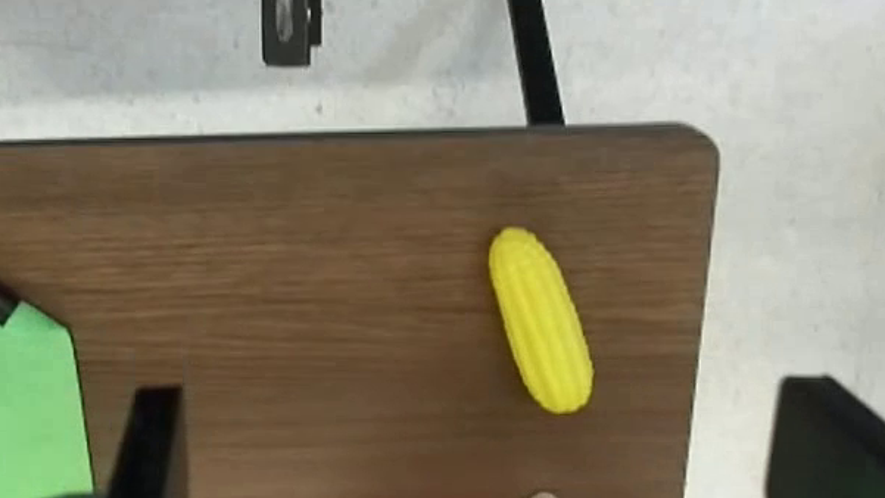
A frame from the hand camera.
1. The yellow toy — depth? Answer in a sentence.
It's about 48.4cm away.
2. Any idea how wide the yellow toy is? Answer in a sentence.
My estimate is 3.2cm.
3. How long is the yellow toy? Tell me briefly.
Probably 9.3cm.
